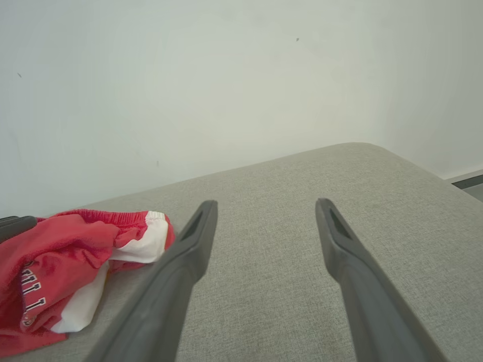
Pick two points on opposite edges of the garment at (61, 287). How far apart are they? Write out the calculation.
Physical size ≈ 9.7 cm
Edge pixels: (29, 230), (84, 327)
Apparent size = sqrt((84 - 29)^2 + (327 - 230)^2) = 112 px
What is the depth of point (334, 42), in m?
0.553
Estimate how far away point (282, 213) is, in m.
0.320
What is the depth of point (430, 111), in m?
0.667
